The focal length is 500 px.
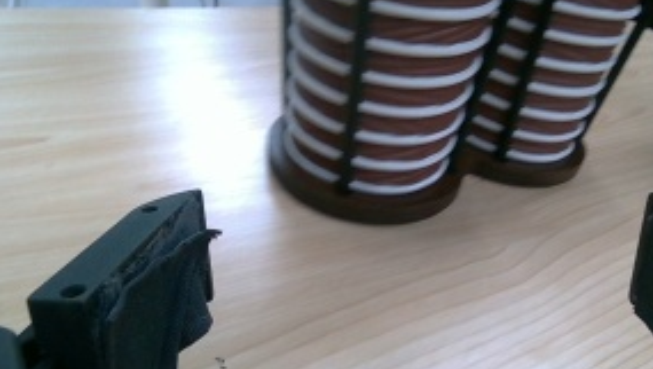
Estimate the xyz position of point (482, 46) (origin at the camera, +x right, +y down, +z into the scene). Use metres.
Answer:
(0.068, -0.060, 0.214)

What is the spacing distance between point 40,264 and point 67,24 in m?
0.25

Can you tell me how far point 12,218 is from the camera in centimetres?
21.8

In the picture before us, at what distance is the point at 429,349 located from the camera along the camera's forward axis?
0.18m

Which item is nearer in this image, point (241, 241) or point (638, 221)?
point (241, 241)

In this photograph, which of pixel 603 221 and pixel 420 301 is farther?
pixel 603 221

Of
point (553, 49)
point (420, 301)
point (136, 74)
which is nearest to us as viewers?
point (420, 301)

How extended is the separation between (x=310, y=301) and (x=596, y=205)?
183 millimetres

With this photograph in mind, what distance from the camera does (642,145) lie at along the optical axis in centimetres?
34.3

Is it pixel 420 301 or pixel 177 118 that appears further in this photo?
pixel 177 118

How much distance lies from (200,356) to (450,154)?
155 mm

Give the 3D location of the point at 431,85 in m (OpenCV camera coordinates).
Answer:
(0.044, -0.041, 0.207)

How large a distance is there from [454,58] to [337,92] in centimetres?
5.1

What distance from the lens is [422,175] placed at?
24.0cm

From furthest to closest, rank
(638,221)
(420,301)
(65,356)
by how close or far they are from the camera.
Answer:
(638,221) > (420,301) > (65,356)

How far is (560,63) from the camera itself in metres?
0.25

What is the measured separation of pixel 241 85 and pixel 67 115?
105 mm

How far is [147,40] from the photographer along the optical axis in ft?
1.26

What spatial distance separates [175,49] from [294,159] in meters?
0.17

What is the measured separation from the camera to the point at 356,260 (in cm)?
21.8

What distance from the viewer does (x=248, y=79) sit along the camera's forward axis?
0.35 metres

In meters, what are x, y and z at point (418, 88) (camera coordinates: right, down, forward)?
(0.038, -0.040, 0.206)

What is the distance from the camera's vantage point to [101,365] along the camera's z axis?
6.6 centimetres
